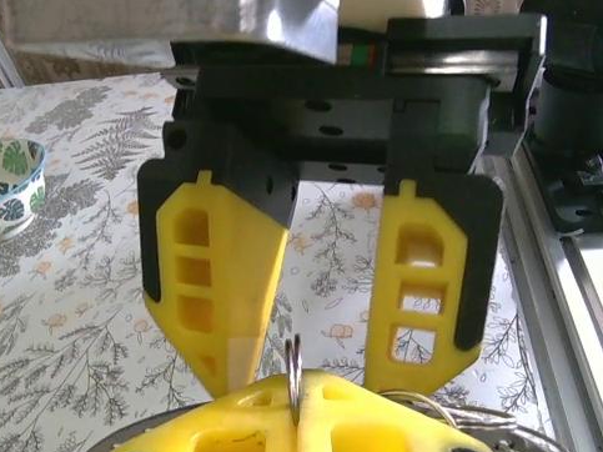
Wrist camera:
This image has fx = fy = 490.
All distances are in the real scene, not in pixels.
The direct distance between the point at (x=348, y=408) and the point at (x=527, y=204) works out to 33.1 cm.
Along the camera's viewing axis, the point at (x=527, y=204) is 36.2 cm out.
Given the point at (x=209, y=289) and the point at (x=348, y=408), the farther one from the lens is the point at (x=209, y=289).
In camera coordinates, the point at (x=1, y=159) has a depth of 45.7 cm.
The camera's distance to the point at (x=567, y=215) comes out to 33.2 cm.
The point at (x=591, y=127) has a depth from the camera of 35.1 cm.
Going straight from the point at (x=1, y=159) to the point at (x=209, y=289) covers 43.1 cm.
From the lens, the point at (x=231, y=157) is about 12.4 cm away.
